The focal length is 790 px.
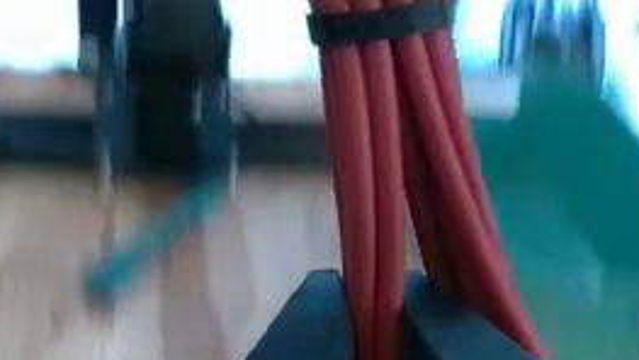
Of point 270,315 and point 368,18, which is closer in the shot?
point 368,18

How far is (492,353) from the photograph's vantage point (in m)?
0.08

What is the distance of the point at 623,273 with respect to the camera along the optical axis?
0.63 metres

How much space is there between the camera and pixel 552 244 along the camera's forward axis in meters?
0.69

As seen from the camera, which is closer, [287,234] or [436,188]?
[436,188]

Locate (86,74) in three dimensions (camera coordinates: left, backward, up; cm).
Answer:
(23.8, -79.6, 10.8)

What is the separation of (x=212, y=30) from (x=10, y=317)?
265mm

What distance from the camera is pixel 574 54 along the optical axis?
2.37 meters

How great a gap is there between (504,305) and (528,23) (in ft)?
7.85

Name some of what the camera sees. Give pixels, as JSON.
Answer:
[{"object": "black tie", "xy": [377, 25]}]

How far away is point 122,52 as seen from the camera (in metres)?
0.63

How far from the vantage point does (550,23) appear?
2.36m

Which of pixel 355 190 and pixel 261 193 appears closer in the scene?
pixel 355 190

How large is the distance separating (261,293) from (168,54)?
20.1cm

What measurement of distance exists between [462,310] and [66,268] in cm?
54.1

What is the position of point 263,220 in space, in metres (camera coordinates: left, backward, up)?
(0.047, -0.668, -0.034)

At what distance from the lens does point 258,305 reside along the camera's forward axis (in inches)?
23.24

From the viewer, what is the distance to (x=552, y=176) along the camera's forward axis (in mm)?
728
